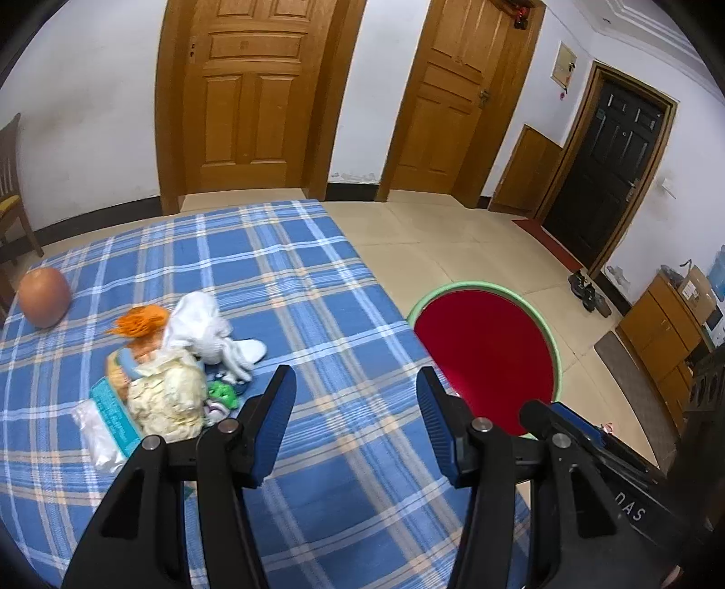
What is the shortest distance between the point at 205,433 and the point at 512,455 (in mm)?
90

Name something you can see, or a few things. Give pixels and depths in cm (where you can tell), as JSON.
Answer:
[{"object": "red bucket", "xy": [553, 360], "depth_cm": 33.1}, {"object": "teal box", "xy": [113, 415]}, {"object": "orange ball", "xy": [44, 303]}, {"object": "white crumpled cloth", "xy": [204, 327], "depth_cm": 18.6}, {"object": "small green wrapper", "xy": [222, 393], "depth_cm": 17.8}, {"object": "blue plaid tablecloth", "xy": [295, 281], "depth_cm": 29.7}]

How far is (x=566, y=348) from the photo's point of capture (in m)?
1.181

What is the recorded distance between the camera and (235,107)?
3.949ft

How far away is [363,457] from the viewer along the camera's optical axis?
0.184 meters

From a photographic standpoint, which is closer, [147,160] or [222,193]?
[147,160]

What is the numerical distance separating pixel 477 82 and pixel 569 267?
171.3 centimetres

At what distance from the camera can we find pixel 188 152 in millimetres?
1259

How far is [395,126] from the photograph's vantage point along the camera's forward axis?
1.458m

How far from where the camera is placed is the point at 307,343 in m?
0.248

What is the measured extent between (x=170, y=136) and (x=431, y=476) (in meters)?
1.648

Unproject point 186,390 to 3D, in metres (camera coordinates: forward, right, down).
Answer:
(0.141, -0.109, 0.059)

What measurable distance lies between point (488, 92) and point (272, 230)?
2262mm

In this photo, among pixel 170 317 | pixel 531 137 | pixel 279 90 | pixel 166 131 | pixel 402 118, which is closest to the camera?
pixel 170 317

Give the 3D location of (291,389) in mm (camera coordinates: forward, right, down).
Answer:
(113, -31, 41)

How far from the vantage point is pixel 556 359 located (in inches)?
12.82

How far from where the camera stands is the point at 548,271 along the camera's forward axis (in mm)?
1768

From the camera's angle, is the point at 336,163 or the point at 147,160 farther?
the point at 336,163
